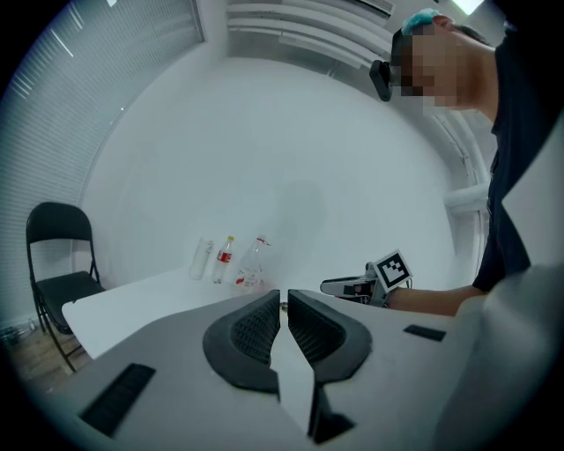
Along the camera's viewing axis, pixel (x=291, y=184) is 0.71 meters out.
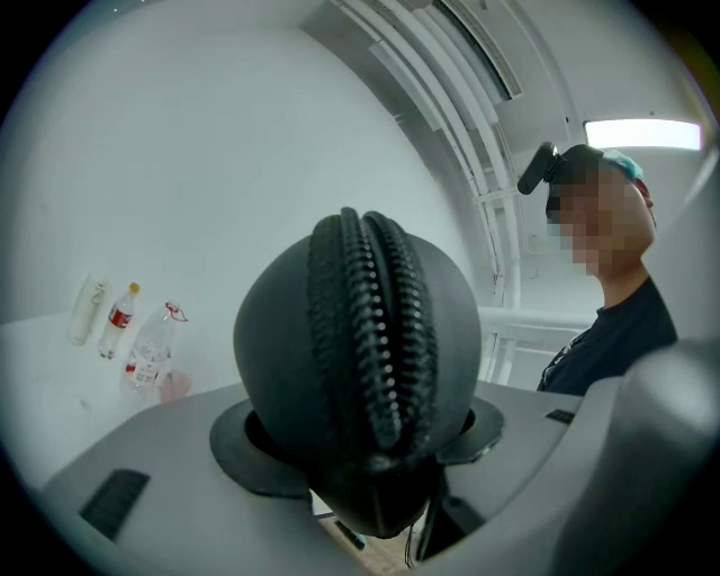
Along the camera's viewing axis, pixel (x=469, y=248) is 1.80 meters out.
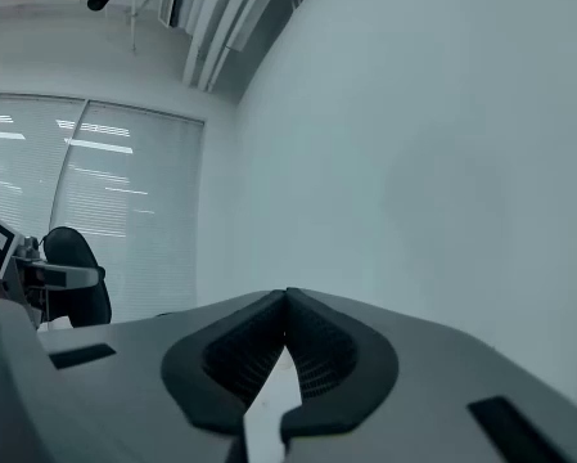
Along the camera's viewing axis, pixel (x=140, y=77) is 1.20 meters out.
